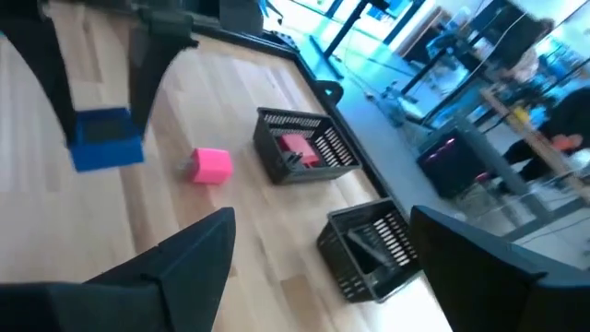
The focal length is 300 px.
(1) How big is the gap between the gripper tips and the red-pink block seen at (212,160)?
Solution: 10 inches
(2) the depth at the small blue block seen at (107,147)?
Solution: 6 inches
(3) Could you work out how far sideways the hand must move to line up with the small blue block seen at (107,147)?
Solution: 5 inches to the left
